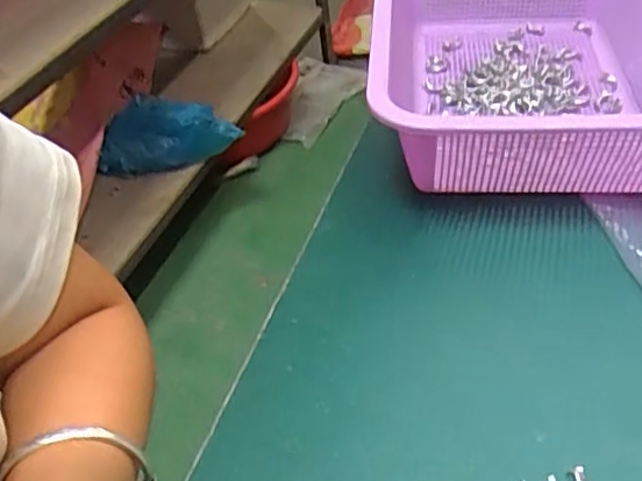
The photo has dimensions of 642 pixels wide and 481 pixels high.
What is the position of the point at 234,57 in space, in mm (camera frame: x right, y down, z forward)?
(-210, -443, 1602)

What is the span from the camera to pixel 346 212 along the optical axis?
0.441 m

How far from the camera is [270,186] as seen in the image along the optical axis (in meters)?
1.601

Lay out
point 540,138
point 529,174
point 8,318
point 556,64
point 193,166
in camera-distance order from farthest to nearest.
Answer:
point 193,166
point 556,64
point 529,174
point 540,138
point 8,318

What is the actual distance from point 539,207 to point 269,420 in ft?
0.721

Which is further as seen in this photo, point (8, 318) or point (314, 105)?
point (314, 105)

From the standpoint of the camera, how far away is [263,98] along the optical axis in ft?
4.666

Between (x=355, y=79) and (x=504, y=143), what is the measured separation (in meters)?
1.399

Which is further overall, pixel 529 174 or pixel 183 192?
pixel 183 192

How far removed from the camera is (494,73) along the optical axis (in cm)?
52.0

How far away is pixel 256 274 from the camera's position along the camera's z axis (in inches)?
55.41

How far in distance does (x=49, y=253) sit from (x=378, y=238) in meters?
0.202

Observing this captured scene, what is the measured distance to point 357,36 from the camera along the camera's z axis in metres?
1.950

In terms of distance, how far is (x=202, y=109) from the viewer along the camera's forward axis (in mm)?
1296

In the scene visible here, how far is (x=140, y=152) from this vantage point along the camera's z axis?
131.2 centimetres

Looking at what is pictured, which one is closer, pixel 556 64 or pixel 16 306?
pixel 16 306

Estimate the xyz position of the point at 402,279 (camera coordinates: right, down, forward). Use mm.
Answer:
(49, 23, 397)

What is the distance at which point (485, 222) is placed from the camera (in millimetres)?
421

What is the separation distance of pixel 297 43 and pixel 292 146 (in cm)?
25.0

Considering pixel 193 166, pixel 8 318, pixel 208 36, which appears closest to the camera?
pixel 8 318

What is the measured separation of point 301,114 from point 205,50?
0.292 metres

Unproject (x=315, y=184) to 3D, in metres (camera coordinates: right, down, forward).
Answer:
(-0.012, -0.133, 1.566)

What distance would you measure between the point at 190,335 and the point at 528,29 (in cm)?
96.5
